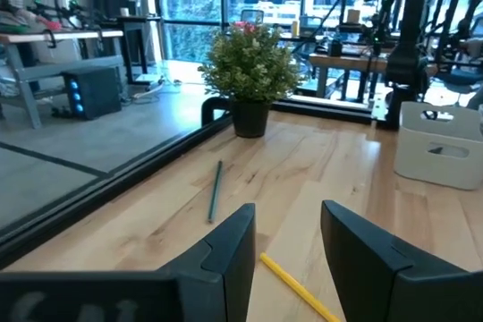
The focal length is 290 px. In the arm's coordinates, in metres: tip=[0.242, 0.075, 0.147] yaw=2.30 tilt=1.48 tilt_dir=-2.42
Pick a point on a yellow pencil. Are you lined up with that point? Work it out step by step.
Yellow pencil: pixel (298, 286)
Going straight down, the gripper lands: below the image
Offset right in the image ≈ 0.033 m
Offset up in the image ≈ 0.109 m
Image right, in the arm's axes = (cos(yaw), sin(yaw)) = (cos(2.30), sin(2.30)) = (-0.666, 0.746)
Image up, in the arm's axes = (-sin(yaw), cos(yaw)) = (-0.746, -0.666)
Move = offset right × image right + offset up × image up = 0.033 × (-0.666, 0.746) + 0.109 × (-0.746, -0.666) = (-0.103, -0.048) m
Goal = tip + move = (0.242, 0.075) + (-0.103, -0.048) = (0.139, 0.027) m
Length of the move = √((-0.103)² + (-0.048)²) = 0.114 m
Lined up (within 0.02 m)? 0.114 ≥ 0.02, so no
